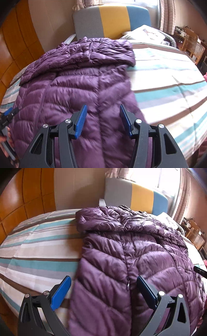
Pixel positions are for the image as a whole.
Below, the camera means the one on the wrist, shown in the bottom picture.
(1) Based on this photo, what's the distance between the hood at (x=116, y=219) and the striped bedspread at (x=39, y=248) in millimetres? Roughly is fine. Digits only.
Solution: 237
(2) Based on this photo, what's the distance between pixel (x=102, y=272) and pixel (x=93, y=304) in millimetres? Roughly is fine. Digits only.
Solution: 47
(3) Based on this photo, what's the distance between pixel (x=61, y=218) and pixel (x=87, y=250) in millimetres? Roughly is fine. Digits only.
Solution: 290
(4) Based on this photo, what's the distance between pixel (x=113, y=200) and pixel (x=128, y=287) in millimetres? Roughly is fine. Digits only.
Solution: 1082
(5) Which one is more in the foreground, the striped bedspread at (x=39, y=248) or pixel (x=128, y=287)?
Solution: pixel (x=128, y=287)
